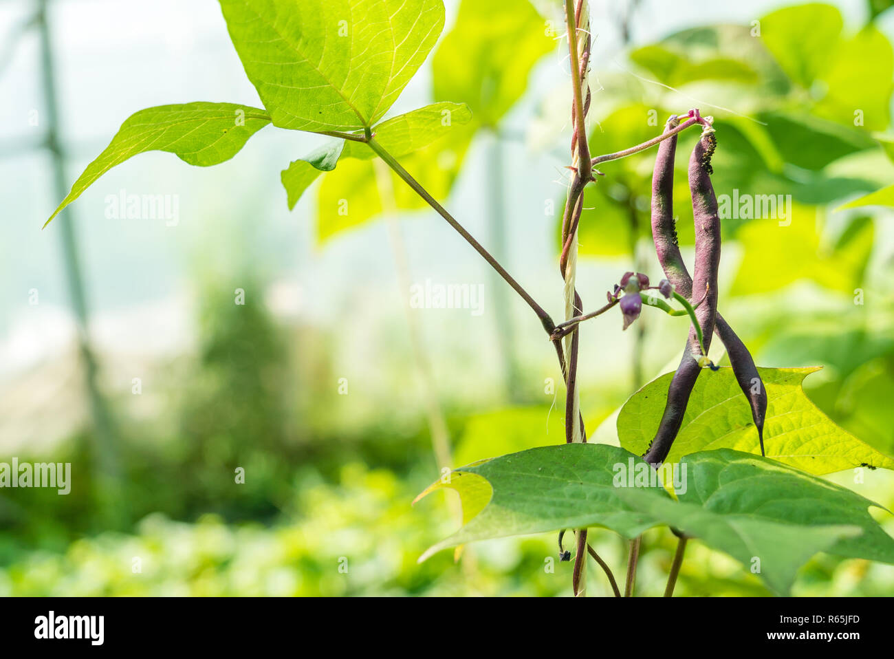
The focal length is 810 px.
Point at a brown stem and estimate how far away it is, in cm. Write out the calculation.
Pixel: (461, 232)
Opposite edges: (368, 139), (554, 327)
Span in pixels = √((554 − 368)² + (327 − 139)²) = 264 px
True span ≈ 10.0 cm
Depth = focal length × true span ÷ span in pixels = 810 × 10.0 ÷ 264 = 30.7 cm
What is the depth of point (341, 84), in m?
0.305
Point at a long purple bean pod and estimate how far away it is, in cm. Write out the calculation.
Pixel: (684, 280)
Opposite edges: (665, 127), (762, 454)
Span in pixels = √((762 − 665)² + (454 − 127)²) = 341 px
True span ≈ 13.0 cm
Depth = focal length × true span ÷ span in pixels = 810 × 13.0 ÷ 341 = 30.9 cm
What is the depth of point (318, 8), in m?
0.287
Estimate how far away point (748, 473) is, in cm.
27.7
